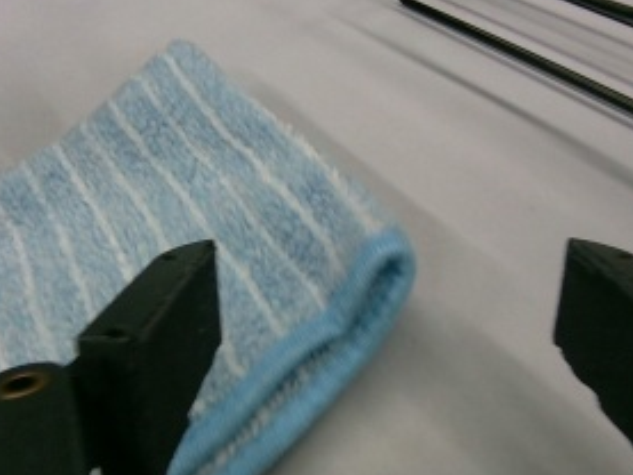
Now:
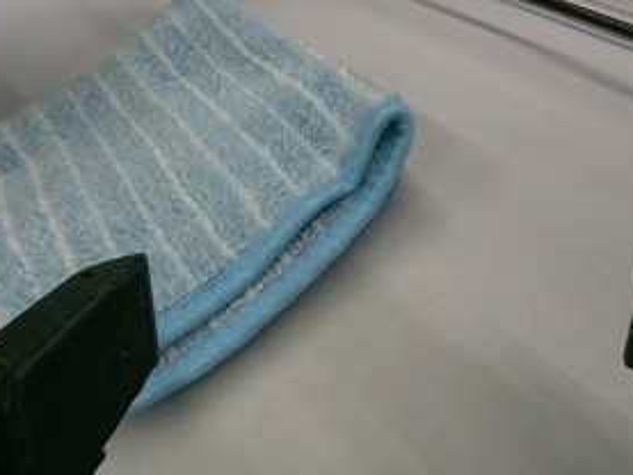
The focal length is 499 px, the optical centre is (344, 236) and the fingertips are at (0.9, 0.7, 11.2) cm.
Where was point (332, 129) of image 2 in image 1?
[320, 247]
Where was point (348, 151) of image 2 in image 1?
[338, 285]
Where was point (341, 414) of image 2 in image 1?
out of view
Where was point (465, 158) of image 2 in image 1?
[472, 274]
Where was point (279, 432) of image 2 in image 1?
out of view
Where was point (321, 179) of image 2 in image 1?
[306, 315]
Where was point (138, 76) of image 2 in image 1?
[104, 154]
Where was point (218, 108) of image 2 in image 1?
[192, 203]
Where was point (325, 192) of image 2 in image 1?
[310, 338]
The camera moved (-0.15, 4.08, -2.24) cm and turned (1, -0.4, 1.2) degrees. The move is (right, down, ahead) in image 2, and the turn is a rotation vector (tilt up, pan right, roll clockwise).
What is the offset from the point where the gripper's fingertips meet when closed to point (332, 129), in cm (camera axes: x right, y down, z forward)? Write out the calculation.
In image 1: (320, 247)
Lens distortion: small
Without the rotation = (320, 247) rotated by (-1, 0.4, -1.2) degrees = (324, 256)
Shift in y = 256 - 129 = 127 px
Pixels from centre = 256 - 236 = 20 px
Depth = (focal length * move down - pixels from centre * move ahead) / shift = (499 * 4.08 - 20 * (-2.24)) / 127 = (2035.92 - (-44.8)) / 127 = 2080.72 / 127 = 16.4 cm
Right of the camera = (x - centre x) * depth / focal length = (332 - 344) * 16.4 / 499 = -0.4 cm
Down from the camera = (y - centre y) * depth / focal length = (129 - 236) * 16.4 / 499 = -3.5 cm
Offset = (right, down, depth) - fingertips = (-0.4, -3.5, 16.4) - (0.9, 0.7, 11.2) = (-1.3, -4.2, 5.2) cm
Between the fingers? no
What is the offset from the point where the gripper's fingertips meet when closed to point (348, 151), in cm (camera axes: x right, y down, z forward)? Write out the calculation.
In image 1: (338, 285)
Lens distortion: small
Without the rotation = (338, 285) rotated by (-1, 0.4, -1.2) degrees = (343, 294)
Shift in y = 294 - 151 = 143 px
Pixels from centre = 294 - 236 = 58 px
Depth = (focal length * move down - pixels from centre * move ahead) / shift = (499 * 4.08 - 58 * (-2.24)) / 143 = (2035.92 - (-129.92)) / 143 = 2165.84 / 143 = 15.1 cm
Right of the camera = (x - centre x) * depth / focal length = (348 - 344) * 15.1 / 499 = 0.1 cm
Down from the camera = (y - centre y) * depth / focal length = (151 - 236) * 15.1 / 499 = -2.6 cm
Offset = (right, down, depth) - fingertips = (0.1, -2.6, 15.1) - (0.9, 0.7, 11.2) = (-0.8, -3.3, 3.9) cm
Between the fingers? no
